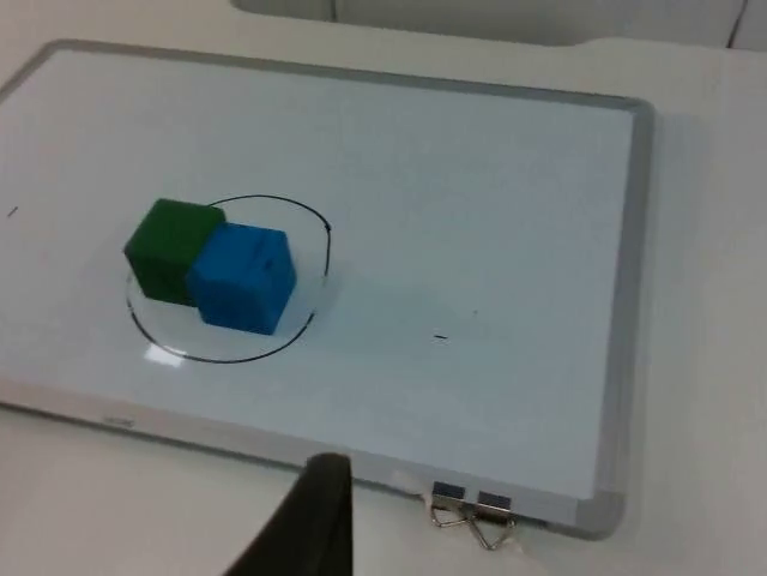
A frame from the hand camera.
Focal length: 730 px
Q: If the photo were rotated 180 degrees, which side of the metal binder clip @ column 491, row 509 would the blue cube @ column 241, row 279 be on, right or left?
A: Right
Q: Is it wrong to say that the metal binder clip @ column 491, row 509 sits right of the blue cube @ column 241, row 279 from the camera's point of view?
A: No
